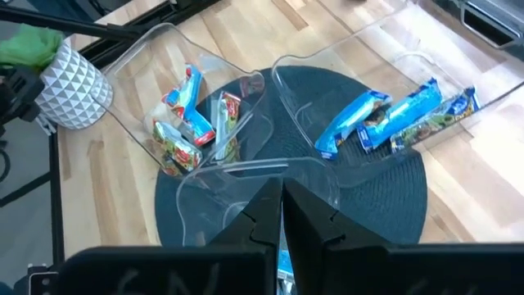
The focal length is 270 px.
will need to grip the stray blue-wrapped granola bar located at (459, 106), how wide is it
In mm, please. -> 25
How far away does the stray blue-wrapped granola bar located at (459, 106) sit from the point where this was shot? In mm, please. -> 329
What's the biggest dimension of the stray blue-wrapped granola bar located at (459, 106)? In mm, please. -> 129
